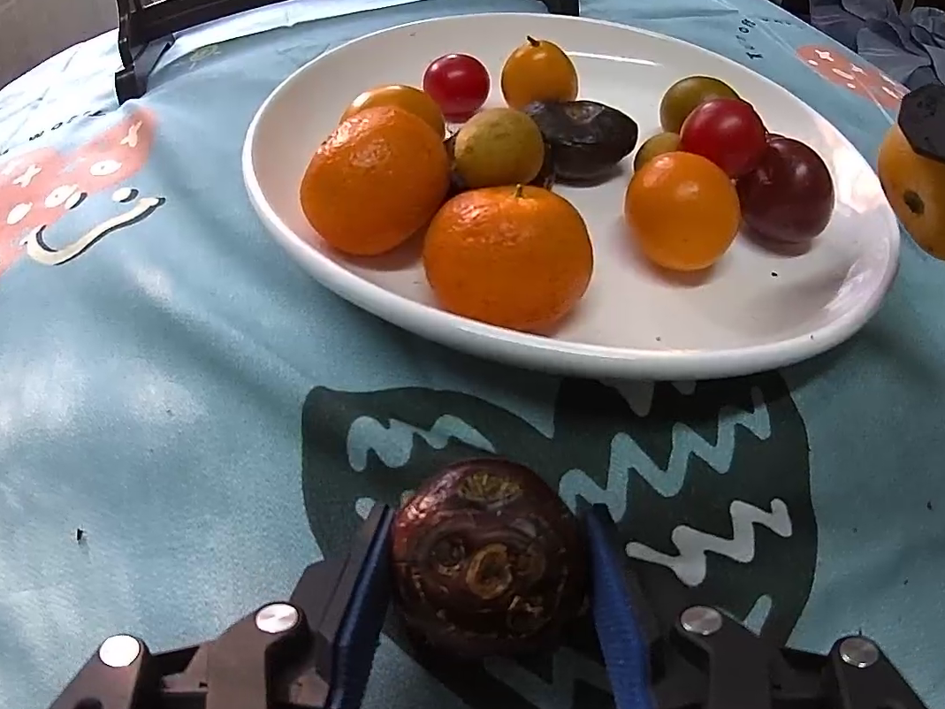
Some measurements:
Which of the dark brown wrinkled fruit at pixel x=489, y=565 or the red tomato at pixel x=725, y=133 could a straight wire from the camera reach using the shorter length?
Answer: the dark brown wrinkled fruit
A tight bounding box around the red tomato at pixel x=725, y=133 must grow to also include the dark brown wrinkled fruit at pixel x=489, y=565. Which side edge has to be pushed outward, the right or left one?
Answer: left
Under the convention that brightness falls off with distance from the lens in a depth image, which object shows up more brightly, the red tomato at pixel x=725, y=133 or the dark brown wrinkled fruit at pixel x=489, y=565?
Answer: the dark brown wrinkled fruit
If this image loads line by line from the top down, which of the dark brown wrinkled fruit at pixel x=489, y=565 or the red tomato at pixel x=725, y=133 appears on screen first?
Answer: the red tomato
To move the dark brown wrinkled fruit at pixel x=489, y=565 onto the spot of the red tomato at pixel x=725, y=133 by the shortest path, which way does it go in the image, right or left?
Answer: right
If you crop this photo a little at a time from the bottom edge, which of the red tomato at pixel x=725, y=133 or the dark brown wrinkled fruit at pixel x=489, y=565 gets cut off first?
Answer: the dark brown wrinkled fruit
